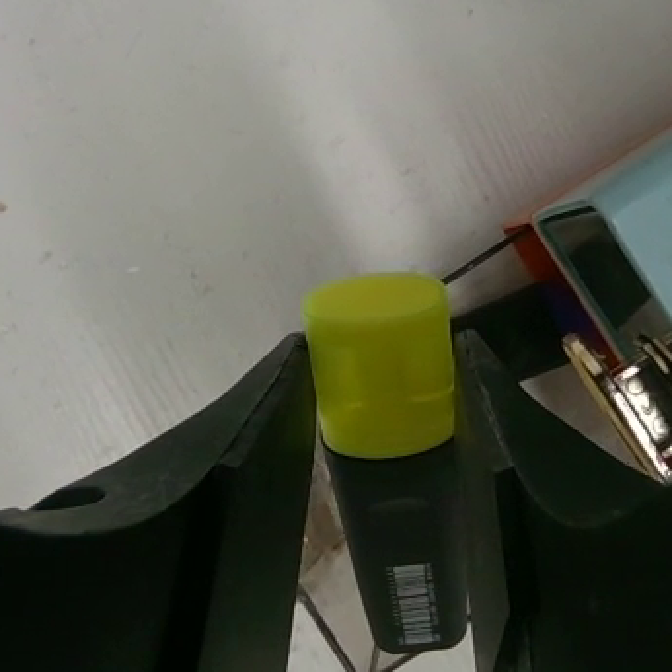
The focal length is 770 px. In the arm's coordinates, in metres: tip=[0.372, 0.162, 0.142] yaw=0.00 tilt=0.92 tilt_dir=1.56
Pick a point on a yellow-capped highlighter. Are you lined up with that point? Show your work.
Yellow-capped highlighter: pixel (394, 560)
Where the gripper would land if it went straight down: (385, 350)
Offset right in the image ≈ 0.001 m
Offset up in the image ≈ -0.043 m
Image right, in the arm's axes = (cos(yaw), sin(yaw)) = (cos(0.00), sin(0.00)) = (1.000, 0.000)
Image up, in the arm's axes = (-sin(yaw), cos(yaw)) = (0.000, 1.000)
Move = offset right × image right + offset up × image up = 0.001 × (1.000, 0.000) + (-0.043) × (0.000, 1.000) = (0.001, -0.043) m
Target = tip + move = (0.372, 0.162) + (0.001, -0.043) = (0.373, 0.119) m
Distance to move = √(0.001² + (-0.043)²) = 0.043 m
Lined up (within 0.02 m)? 0.043 ≥ 0.02, so no
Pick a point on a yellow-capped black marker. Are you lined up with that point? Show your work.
Yellow-capped black marker: pixel (388, 439)
Where the gripper would land if it went straight down: (385, 350)
Offset right in the image ≈ 0.000 m
Offset up in the image ≈ -0.016 m
Image right, in the arm's axes = (cos(yaw), sin(yaw)) = (cos(0.00), sin(0.00)) = (1.000, 0.000)
Image up, in the arm's axes = (-sin(yaw), cos(yaw)) = (0.000, 1.000)
Move = offset right × image right + offset up × image up = 0.000 × (1.000, 0.000) + (-0.016) × (0.000, 1.000) = (0.000, -0.016) m
Target = tip + move = (0.372, 0.162) + (0.000, -0.016) = (0.372, 0.146) m
Distance to move = √(0.000² + (-0.016)²) = 0.016 m
Lined up (within 0.02 m)? 0.016 < 0.02, so yes
